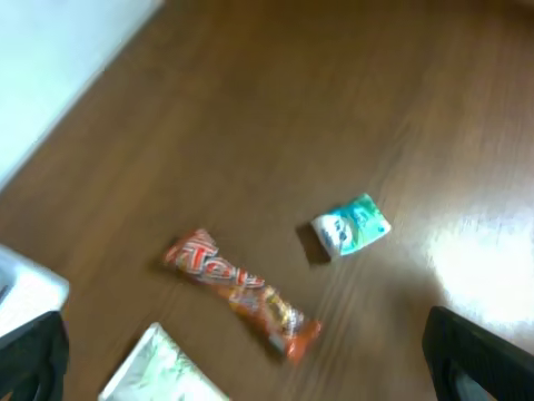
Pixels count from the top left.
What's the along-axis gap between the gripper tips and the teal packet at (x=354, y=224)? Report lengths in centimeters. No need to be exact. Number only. 30
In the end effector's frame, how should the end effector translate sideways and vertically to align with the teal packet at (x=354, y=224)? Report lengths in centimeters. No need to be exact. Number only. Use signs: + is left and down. [-13, 14]
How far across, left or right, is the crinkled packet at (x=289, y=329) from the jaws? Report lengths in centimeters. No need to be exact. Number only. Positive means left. -4
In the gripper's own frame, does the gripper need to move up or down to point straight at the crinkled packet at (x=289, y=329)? down
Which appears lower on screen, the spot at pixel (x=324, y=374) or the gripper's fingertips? the spot at pixel (x=324, y=374)
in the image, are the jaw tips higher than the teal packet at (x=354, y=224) no
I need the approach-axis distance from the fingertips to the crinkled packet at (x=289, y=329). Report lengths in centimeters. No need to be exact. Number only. 21
